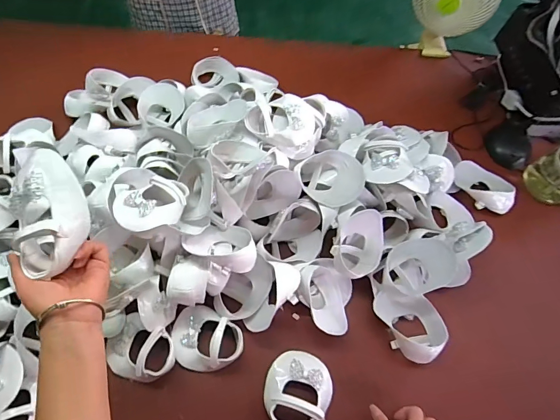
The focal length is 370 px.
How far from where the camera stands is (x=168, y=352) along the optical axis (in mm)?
675

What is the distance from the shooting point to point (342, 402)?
2.392 ft

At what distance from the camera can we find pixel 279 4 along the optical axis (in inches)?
90.31

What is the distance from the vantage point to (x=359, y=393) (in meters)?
0.735

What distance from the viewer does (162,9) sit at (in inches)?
43.85

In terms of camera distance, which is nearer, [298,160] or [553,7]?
[298,160]

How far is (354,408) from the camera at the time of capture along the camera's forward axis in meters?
0.724

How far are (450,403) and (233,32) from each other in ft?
4.000

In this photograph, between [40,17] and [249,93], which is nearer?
[249,93]

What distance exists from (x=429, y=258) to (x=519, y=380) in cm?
28.5

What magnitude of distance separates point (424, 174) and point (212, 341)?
22.13 inches

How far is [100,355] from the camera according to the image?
376mm

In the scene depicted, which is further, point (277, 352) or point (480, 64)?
point (480, 64)

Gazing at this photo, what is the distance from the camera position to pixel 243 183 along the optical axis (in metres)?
0.693

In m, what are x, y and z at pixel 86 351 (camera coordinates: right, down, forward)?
(-0.199, 0.145, 0.363)

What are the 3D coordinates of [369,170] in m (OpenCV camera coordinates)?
(0.182, -0.083, 0.791)

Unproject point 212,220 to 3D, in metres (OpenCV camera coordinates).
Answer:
(-0.138, 0.021, 0.738)

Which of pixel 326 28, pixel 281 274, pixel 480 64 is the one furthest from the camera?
pixel 326 28

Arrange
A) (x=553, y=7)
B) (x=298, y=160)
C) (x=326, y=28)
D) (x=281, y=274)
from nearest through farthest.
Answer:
(x=281, y=274) < (x=298, y=160) < (x=553, y=7) < (x=326, y=28)

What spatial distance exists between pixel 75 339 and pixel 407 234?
2.266 ft

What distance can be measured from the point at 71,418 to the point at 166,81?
82.3 centimetres

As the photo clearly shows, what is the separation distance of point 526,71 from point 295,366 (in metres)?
0.930

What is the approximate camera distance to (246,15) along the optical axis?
2.376 metres
